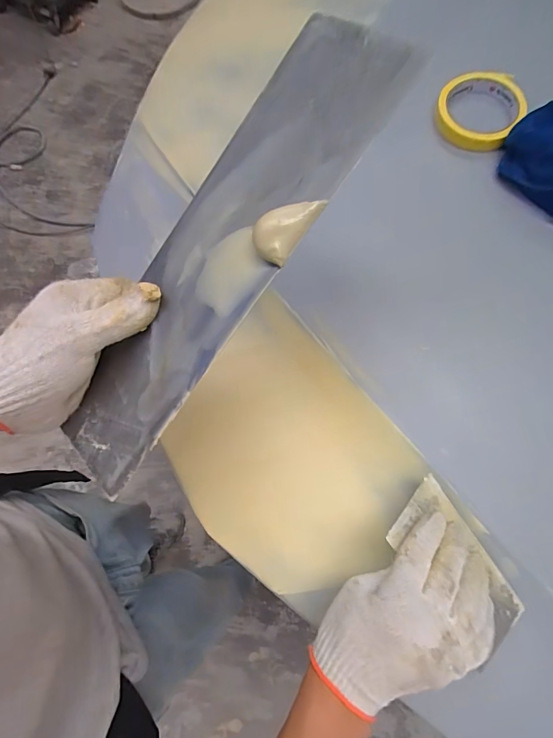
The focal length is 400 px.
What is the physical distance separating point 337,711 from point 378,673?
49mm

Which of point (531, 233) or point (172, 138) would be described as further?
point (172, 138)

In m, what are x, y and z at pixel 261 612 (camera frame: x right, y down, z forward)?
(-0.047, 0.778, 1.205)

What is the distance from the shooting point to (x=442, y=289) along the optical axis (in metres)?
0.491

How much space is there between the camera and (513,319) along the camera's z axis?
1.598ft

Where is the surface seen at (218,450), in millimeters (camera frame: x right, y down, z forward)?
(-61, 90, 421)

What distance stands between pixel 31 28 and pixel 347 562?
264.2 cm

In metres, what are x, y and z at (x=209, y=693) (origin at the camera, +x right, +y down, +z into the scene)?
(-0.197, 0.964, 1.112)

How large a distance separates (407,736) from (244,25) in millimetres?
1627

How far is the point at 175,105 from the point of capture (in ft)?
1.883

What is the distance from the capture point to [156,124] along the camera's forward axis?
58.9 centimetres

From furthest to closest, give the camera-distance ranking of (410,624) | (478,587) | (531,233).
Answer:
(531,233) > (478,587) > (410,624)

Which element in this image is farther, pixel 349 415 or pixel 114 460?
pixel 349 415

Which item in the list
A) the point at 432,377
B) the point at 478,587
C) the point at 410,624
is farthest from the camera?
the point at 432,377

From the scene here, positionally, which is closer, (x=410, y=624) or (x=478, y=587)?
(x=410, y=624)

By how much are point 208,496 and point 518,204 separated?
458 mm

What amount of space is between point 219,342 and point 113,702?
1.149 ft

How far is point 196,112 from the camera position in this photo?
1.896 ft

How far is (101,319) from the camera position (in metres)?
0.271

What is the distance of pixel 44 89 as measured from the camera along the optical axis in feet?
6.406

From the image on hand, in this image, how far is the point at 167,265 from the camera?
0.295 m

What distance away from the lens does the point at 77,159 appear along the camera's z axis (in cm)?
177.8

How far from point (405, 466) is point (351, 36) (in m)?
0.332
